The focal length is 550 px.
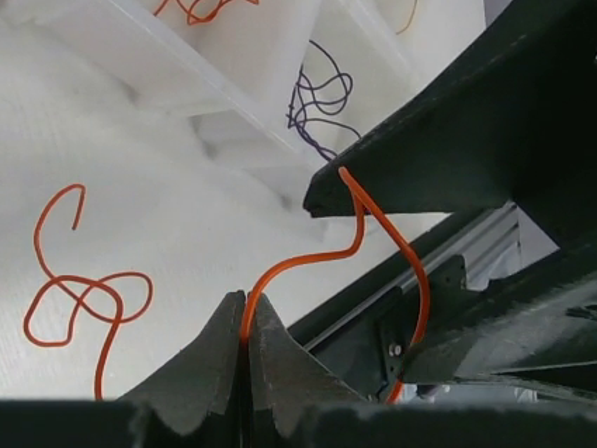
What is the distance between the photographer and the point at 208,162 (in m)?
0.380

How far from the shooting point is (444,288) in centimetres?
64.4

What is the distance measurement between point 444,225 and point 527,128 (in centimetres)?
52.3

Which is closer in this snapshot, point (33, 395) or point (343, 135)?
point (33, 395)

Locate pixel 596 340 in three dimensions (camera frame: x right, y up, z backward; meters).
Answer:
(0.067, -0.027, -0.130)

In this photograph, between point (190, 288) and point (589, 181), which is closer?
point (589, 181)

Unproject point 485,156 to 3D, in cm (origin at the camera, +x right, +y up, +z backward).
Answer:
(5.5, 2.0, -17.0)

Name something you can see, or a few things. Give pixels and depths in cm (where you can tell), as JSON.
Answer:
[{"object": "dark blue cable", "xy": [315, 97]}, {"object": "thin red-orange cable", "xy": [311, 256]}, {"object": "white table", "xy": [86, 301], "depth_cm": 31.0}]

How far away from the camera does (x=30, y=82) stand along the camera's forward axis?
0.920 ft

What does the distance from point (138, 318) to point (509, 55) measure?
0.875 ft

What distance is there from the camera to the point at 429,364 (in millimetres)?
119

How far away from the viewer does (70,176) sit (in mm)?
300

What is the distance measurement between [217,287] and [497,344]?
29.0 centimetres

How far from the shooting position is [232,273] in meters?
0.402

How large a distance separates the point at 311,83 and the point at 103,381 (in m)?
0.271

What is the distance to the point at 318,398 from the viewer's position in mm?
78

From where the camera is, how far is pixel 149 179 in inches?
13.47

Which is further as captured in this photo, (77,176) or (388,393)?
(388,393)
